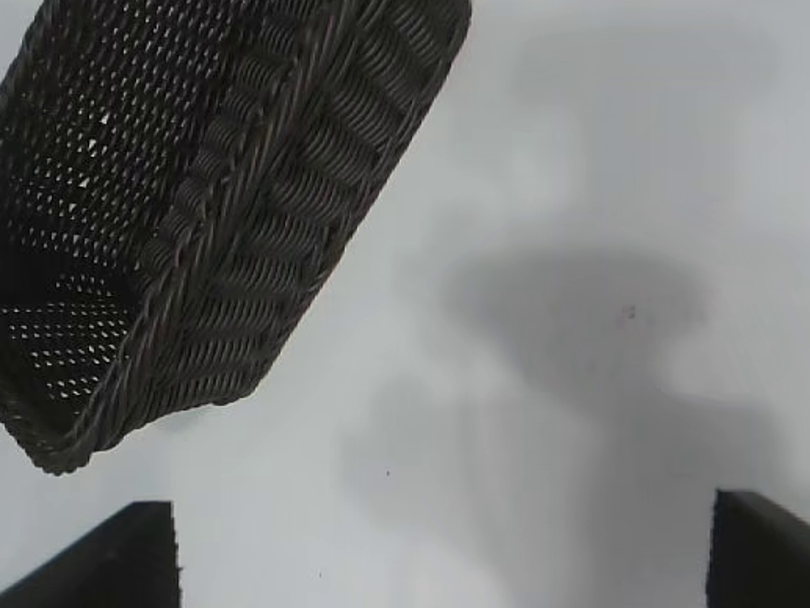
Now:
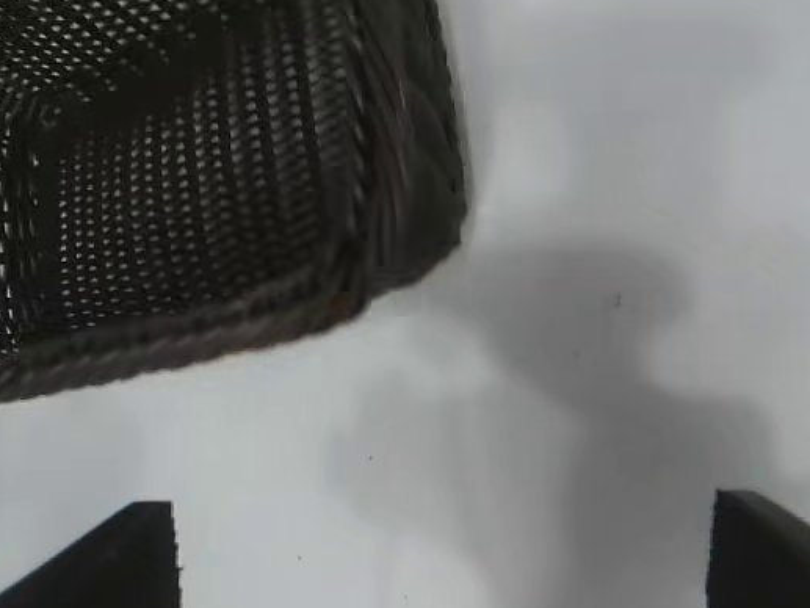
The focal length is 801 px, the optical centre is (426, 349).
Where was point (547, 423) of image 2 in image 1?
[560, 431]
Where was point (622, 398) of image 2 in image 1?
[635, 406]
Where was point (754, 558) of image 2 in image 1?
on the gripper
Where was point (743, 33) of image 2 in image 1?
[754, 43]
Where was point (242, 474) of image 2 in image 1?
[255, 481]
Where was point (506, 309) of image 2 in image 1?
[519, 317]
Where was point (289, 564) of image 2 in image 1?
[302, 572]
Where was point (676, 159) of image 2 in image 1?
[687, 167]
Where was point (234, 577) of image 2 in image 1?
[247, 584]
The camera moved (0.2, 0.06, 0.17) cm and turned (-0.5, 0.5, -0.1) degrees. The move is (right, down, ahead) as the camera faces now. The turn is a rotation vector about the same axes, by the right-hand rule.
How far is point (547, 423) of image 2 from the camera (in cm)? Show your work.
In image 1: (560, 431)
Lens distortion: small
With the camera's turn undone = (560, 431) rotated by (0.5, -0.5, 0.1) degrees = (553, 424)
Parallax in x = 553 - 547 = 6 px, too small to triangulate
Depth ~ 30.1 cm
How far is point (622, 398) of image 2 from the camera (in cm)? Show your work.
In image 1: (635, 406)
Lens distortion: small
With the camera's turn undone = (635, 406) rotated by (0.5, -0.5, 0.1) degrees = (627, 399)
Parallax in x = 627 - 622 = 5 px, too small to triangulate
Depth ~ 28.9 cm
